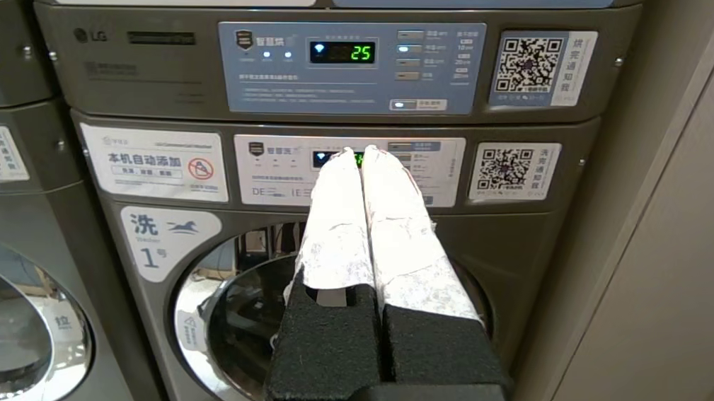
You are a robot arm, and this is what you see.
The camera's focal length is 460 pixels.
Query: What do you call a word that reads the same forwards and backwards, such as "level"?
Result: A palindrome
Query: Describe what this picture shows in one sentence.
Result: A gripper with two white-covered fingers is held in front of dark grey LG laundry machines with control panels, Chinese labels and QR codes.
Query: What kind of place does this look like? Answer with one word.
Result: Laundromat
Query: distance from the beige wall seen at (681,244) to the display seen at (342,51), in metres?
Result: 0.517 meters.
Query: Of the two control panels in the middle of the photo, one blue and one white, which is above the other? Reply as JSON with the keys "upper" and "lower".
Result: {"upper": "blue control panel", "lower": "white control panel"}
